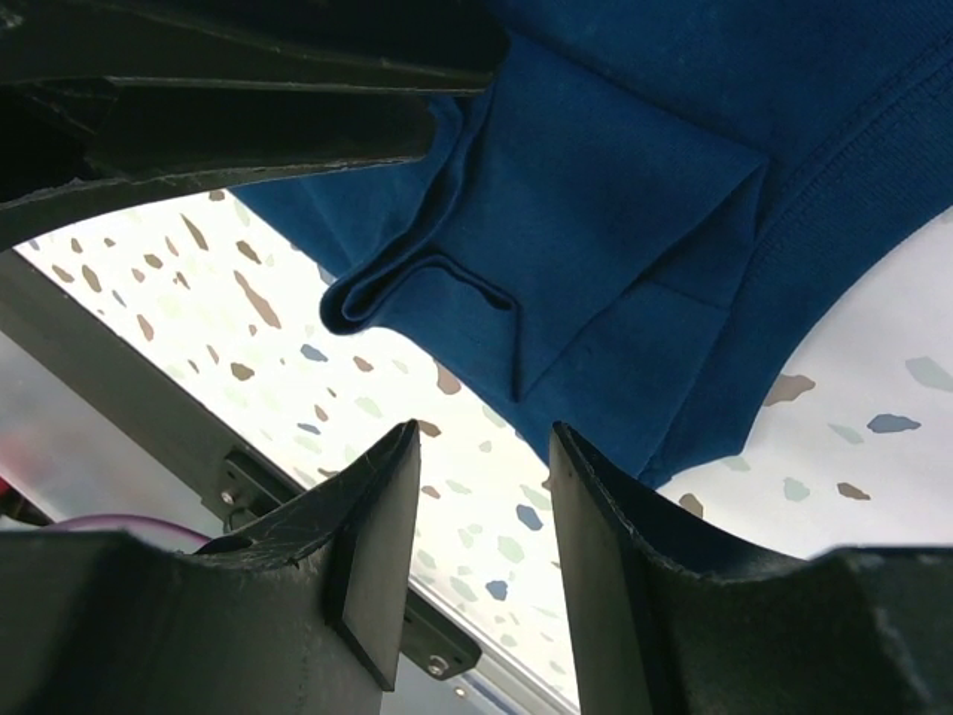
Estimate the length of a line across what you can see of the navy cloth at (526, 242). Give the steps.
Real span ≈ 18.3 cm
Opposite edges: (294, 242), (898, 242)
Apparent span = 898 − 294 = 604 px
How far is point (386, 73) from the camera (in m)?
0.098
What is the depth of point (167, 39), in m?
0.076
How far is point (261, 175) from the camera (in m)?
0.119
